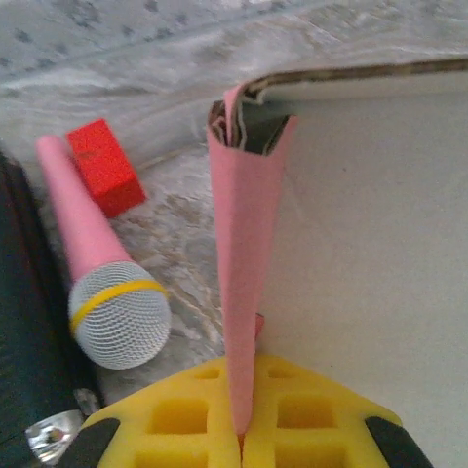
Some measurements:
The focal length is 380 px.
The length of the red block is about 65 mm.
To fit around the red block, the fingers should spread 31 mm.
The pink microphone lies at roughly 190 mm from the camera.
